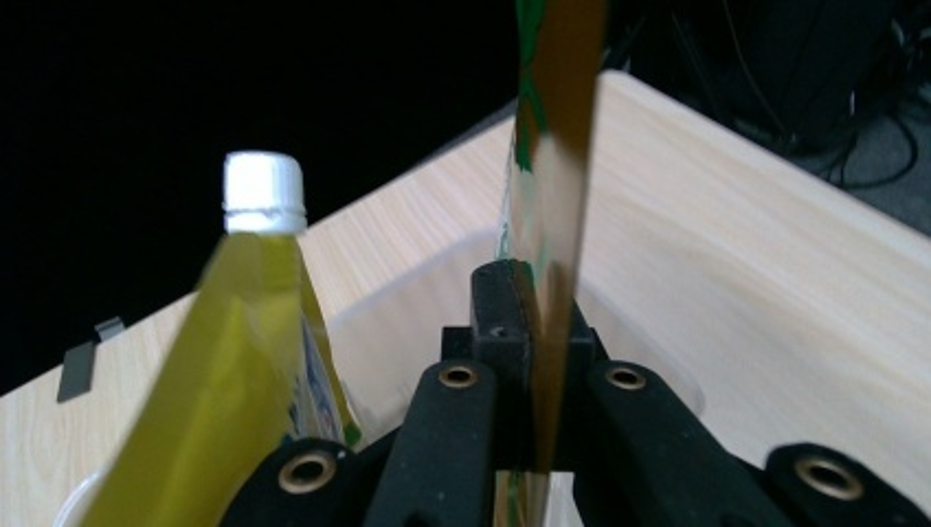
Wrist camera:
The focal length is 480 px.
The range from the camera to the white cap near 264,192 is 12 centimetres.
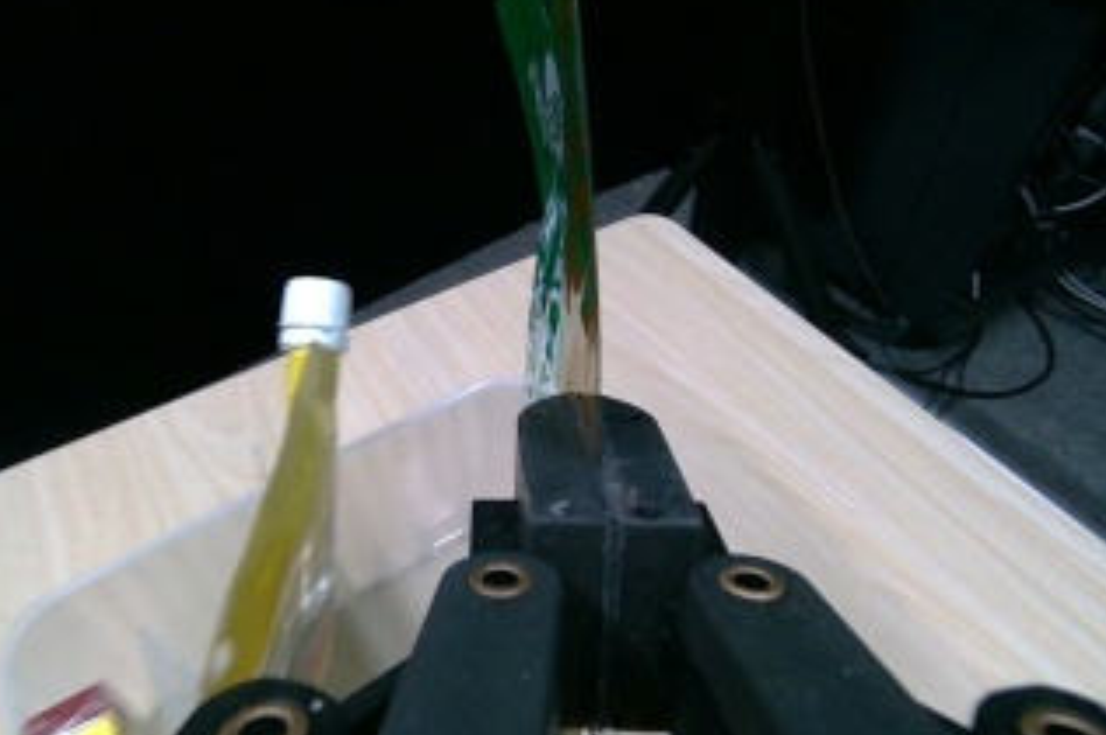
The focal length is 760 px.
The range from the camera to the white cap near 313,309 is 23 centimetres.
